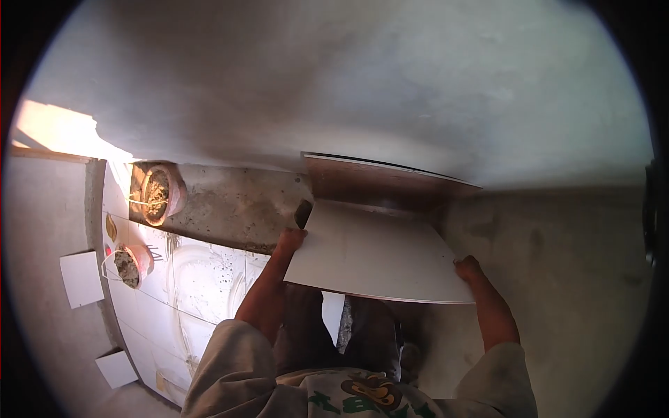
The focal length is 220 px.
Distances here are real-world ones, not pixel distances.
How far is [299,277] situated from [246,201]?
0.711m

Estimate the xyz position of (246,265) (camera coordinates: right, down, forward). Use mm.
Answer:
(-431, 255, 973)

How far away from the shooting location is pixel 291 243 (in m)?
0.493

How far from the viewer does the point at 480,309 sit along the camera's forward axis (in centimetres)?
36.2

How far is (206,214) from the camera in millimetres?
1001

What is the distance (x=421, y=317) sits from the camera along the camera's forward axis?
1.047m

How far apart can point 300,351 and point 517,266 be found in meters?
0.671

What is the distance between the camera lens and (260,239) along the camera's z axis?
101.5 centimetres

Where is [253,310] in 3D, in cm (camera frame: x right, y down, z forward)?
(-14.8, 17.6, 34.2)

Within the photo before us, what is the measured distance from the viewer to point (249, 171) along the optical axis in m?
0.989

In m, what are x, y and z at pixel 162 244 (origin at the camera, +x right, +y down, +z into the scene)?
(-1.040, 0.184, 0.981)

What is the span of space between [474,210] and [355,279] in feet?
1.901

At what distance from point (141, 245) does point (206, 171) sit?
0.694 metres

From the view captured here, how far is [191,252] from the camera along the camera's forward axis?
38.74 inches

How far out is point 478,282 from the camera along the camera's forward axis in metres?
0.432

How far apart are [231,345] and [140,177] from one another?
1488mm

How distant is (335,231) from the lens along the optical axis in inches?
24.81
